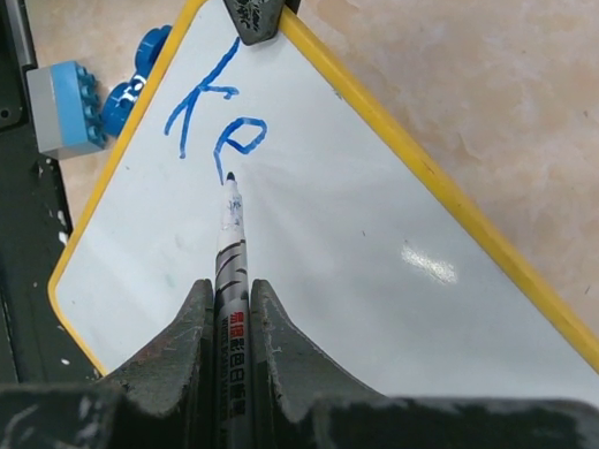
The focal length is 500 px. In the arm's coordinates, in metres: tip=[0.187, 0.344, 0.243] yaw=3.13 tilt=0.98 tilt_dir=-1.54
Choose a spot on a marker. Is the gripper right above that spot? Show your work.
Marker: pixel (232, 320)
Going straight down, the gripper lands at: (262, 282)
Error right in the image ≈ 0.002 m
Error up in the image ≈ -0.005 m
Image right, in the arm's axes = (cos(yaw), sin(yaw)) = (cos(3.13), sin(3.13)) = (-1.000, 0.012)
Image up, in the arm's axes = (-sin(yaw), cos(yaw)) = (-0.012, -1.000)
Move = error right × image right + error up × image up = 0.002 × (-1.000, 0.012) + (-0.005) × (-0.012, -1.000) = (-0.002, 0.005) m
Goal = tip + move = (0.187, 0.344) + (-0.002, 0.005) = (0.185, 0.349) m
Length of the move = √((-0.002)² + 0.005²) = 0.005 m
Lined up (within 0.02 m)? 0.005 < 0.02, so yes
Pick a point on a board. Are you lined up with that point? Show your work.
Board: pixel (408, 289)
Going straight down, the gripper lands at: (262, 282)
Error right in the image ≈ 0.058 m
Error up in the image ≈ 0.000 m
Image right, in the arm's axes = (cos(yaw), sin(yaw)) = (cos(3.13), sin(3.13)) = (-1.000, 0.012)
Image up, in the arm's axes = (-sin(yaw), cos(yaw)) = (-0.012, -1.000)
Move = error right × image right + error up × image up = 0.058 × (-1.000, 0.012) + 0.000 × (-0.012, -1.000) = (-0.058, 0.001) m
Goal = tip + move = (0.187, 0.344) + (-0.058, 0.001) = (0.129, 0.345) m
Length of the move = √((-0.058)² + 0.001²) = 0.058 m
Lined up (within 0.02 m)? 0.058 ≥ 0.02, so no
